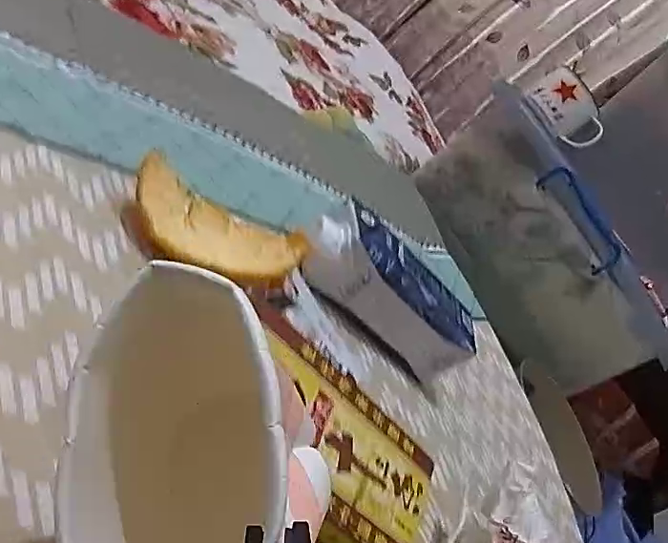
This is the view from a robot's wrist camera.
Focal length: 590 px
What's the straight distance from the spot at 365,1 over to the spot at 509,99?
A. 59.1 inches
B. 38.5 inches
B

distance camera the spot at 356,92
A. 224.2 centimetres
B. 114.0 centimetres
B

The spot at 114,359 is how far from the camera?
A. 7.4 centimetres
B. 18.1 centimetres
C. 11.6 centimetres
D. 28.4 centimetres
C

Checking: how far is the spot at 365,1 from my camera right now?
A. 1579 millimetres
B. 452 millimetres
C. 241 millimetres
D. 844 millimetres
A

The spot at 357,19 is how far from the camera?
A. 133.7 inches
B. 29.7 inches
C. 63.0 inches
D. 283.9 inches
C

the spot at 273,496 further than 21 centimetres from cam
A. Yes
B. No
B

